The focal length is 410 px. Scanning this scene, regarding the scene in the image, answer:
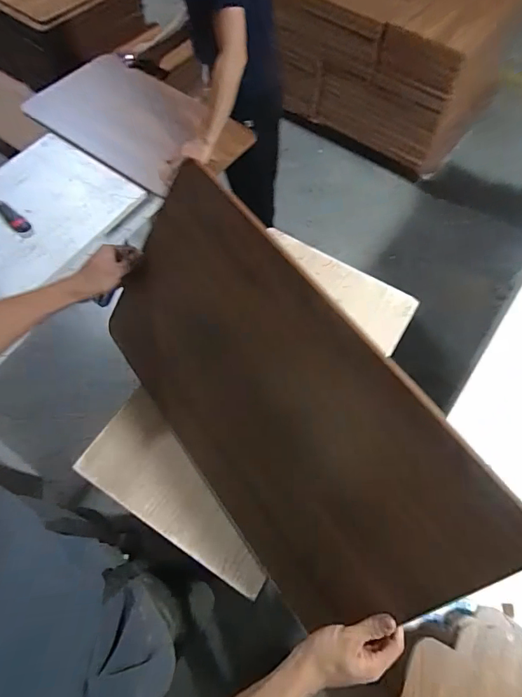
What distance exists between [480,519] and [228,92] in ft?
4.422

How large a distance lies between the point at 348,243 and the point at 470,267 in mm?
680

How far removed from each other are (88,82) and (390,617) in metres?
1.592

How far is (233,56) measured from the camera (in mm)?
1165

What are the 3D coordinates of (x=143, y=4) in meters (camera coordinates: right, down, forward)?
(-0.610, -1.783, 2.141)

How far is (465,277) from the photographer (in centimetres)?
224.8

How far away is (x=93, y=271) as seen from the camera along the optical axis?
699 millimetres

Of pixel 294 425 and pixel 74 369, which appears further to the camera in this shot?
pixel 74 369

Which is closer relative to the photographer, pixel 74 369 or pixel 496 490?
pixel 496 490

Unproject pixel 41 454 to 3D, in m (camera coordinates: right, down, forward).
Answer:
(-0.901, 0.436, 1.676)

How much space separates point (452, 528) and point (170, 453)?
0.461m

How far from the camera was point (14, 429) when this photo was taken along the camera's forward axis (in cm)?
168.8

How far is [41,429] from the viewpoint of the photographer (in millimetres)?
1709

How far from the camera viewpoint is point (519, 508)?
0.424 m

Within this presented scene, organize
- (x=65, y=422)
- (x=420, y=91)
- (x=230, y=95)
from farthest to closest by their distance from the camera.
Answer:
1. (x=420, y=91)
2. (x=65, y=422)
3. (x=230, y=95)

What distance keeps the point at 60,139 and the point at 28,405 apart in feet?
3.488

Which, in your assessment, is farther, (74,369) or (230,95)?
(74,369)

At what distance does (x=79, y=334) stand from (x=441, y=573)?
1.676 metres

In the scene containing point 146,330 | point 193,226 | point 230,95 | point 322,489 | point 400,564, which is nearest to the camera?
point 400,564

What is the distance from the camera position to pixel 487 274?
2.200m

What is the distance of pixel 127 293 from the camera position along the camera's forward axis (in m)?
0.730

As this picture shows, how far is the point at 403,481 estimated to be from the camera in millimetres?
530

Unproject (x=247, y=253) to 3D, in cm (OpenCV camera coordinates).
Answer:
(-2.1, -14.5, 62.4)
